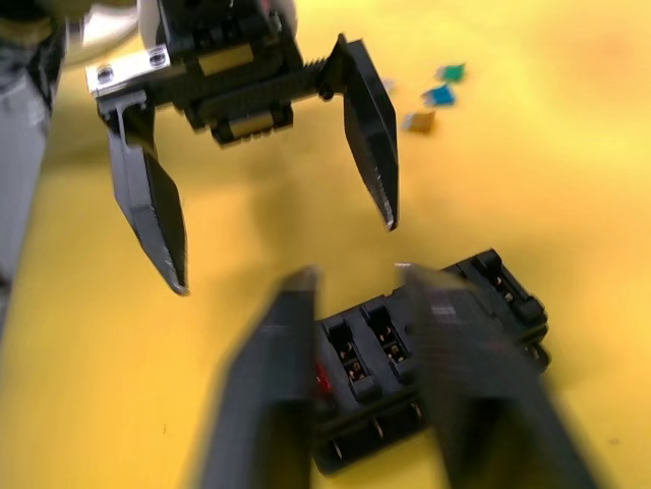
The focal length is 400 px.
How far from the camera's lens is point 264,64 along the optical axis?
0.167 metres

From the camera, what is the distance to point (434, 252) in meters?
0.178

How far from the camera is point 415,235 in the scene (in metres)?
0.185

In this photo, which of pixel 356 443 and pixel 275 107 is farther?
pixel 275 107

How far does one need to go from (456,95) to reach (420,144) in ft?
0.187

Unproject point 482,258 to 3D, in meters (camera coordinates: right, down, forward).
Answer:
(0.058, 0.006, 0.148)

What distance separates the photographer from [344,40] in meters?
0.168

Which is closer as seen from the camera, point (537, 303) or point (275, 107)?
point (537, 303)

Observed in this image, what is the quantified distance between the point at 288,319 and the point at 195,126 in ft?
0.436

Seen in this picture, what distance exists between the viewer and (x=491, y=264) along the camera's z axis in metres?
0.148

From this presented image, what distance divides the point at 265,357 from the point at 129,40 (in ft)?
1.342

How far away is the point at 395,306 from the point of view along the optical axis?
0.143 meters

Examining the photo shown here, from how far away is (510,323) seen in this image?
0.449ft

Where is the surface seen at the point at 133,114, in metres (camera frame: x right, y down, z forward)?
(-0.075, -0.049, 0.155)

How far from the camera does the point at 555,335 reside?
0.150m

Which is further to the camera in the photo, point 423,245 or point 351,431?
point 423,245

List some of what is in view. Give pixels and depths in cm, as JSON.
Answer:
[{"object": "loose small fuses", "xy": [436, 97], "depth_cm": 26.0}]

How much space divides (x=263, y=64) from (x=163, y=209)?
2.94 inches
